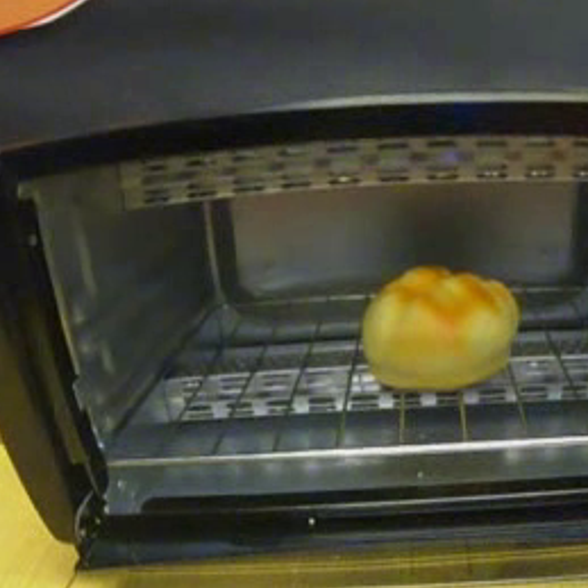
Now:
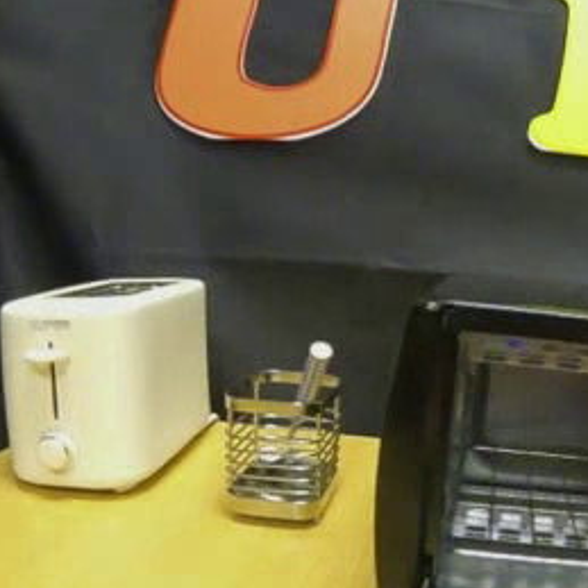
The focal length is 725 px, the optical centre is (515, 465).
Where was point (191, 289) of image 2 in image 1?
out of view
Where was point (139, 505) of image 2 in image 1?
out of view
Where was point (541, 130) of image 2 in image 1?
out of view
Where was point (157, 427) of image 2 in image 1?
out of view
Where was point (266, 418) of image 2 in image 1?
out of view
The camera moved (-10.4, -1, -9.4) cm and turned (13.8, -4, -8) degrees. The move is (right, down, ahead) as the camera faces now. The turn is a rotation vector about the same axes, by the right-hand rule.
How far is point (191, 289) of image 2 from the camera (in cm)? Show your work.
Match in image 1: out of view, so can't triangulate
Estimated depth ≈ 56.2 cm
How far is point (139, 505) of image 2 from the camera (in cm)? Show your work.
Match in image 1: out of view, so can't triangulate
Estimated depth ≈ 47.1 cm
